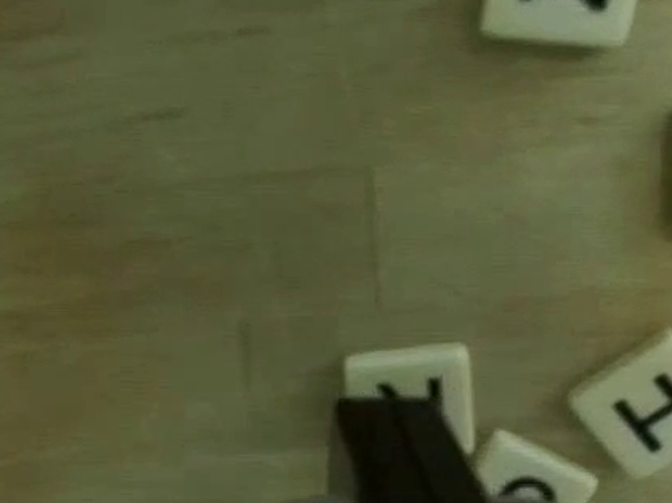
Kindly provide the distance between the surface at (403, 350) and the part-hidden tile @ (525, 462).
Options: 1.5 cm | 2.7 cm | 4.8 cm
2.7 cm
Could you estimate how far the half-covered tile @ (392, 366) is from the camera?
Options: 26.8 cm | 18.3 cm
18.3 cm
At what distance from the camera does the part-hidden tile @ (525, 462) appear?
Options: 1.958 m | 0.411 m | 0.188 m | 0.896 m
0.188 m
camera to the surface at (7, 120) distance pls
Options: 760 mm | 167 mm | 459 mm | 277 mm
167 mm
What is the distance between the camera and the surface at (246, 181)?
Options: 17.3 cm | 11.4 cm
17.3 cm
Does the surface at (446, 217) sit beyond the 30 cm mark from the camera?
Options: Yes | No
No
